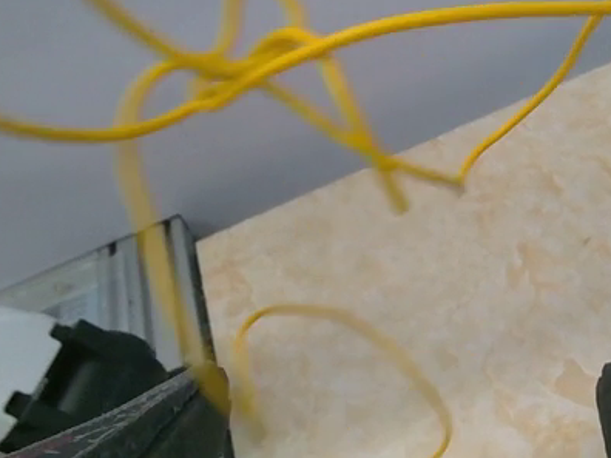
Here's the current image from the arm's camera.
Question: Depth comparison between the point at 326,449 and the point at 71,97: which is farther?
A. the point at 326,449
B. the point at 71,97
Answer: B. the point at 71,97

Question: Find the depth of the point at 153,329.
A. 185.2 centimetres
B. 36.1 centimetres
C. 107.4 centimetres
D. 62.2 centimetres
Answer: D. 62.2 centimetres

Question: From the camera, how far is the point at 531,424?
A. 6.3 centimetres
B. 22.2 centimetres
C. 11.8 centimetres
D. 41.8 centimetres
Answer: D. 41.8 centimetres

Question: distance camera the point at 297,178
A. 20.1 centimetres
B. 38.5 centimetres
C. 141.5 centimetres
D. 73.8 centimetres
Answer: D. 73.8 centimetres

